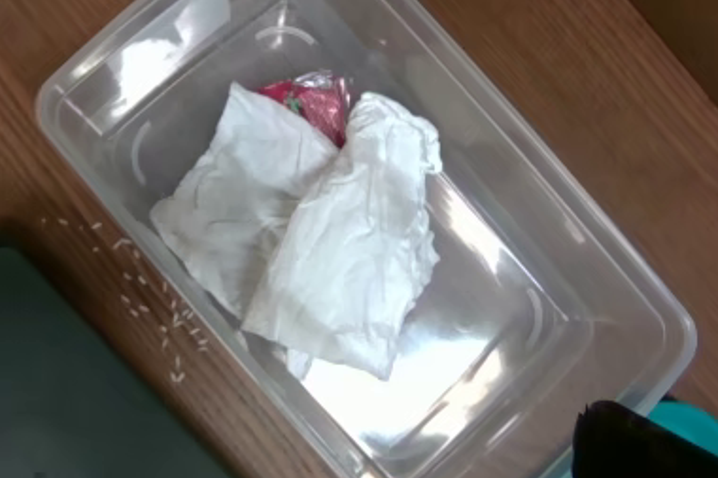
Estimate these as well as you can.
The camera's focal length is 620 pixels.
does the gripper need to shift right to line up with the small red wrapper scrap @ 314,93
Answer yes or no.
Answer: yes
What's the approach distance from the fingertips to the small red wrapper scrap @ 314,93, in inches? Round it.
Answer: 12 inches in the pointing direction.
